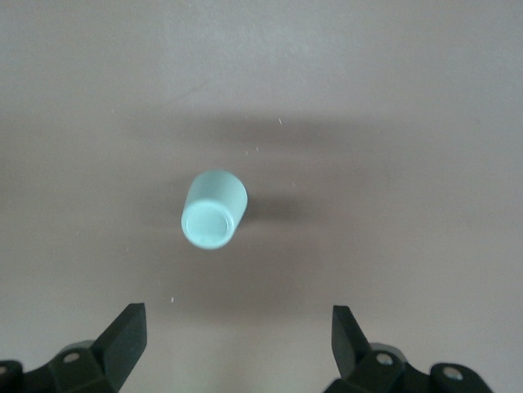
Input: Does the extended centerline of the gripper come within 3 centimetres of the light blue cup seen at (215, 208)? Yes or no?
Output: no
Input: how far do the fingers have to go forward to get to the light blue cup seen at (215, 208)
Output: 6.3 inches
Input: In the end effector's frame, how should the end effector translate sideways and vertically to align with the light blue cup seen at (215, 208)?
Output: 1.4 inches to the left / 1.2 inches up
